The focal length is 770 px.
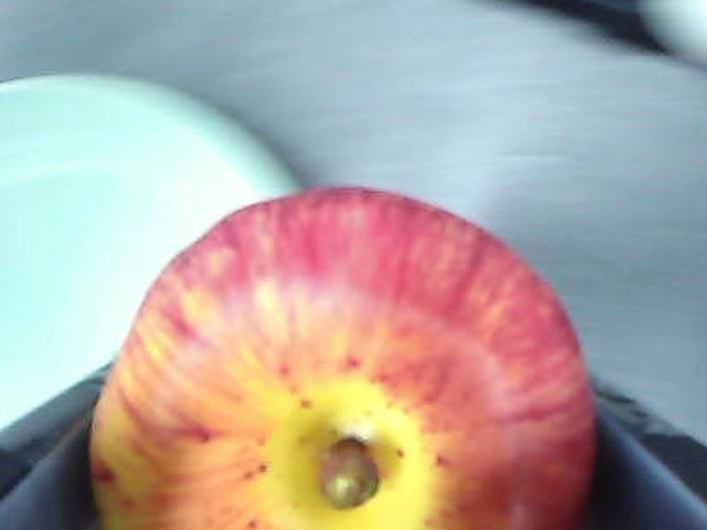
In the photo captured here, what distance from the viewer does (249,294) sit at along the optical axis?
0.300ft

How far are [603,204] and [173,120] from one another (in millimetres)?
158

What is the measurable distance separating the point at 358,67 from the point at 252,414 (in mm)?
216

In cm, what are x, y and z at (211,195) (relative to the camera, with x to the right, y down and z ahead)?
(-5.1, -2.5, 27.8)

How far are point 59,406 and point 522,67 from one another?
0.219m

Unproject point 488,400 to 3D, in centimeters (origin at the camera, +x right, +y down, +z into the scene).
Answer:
(1.6, 1.6, 9.2)

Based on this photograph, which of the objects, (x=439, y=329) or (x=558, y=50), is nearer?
(x=439, y=329)

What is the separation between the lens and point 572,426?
9.8 centimetres

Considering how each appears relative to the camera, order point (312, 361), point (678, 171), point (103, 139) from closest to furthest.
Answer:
point (312, 361)
point (678, 171)
point (103, 139)

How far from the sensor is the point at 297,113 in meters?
0.283

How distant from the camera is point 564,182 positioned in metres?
0.266

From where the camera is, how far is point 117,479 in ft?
0.319

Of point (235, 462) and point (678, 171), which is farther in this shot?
point (678, 171)

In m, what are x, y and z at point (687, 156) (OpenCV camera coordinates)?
(0.113, -0.037, 0.263)

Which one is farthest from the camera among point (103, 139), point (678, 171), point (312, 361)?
point (103, 139)

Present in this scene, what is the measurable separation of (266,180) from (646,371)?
14.2 cm

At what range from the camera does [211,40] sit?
0.296 m

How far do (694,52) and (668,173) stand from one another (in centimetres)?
4.5

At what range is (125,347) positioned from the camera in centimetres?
10.0

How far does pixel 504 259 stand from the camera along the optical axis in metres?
0.098

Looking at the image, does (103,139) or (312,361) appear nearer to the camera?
(312,361)

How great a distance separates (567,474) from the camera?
98mm
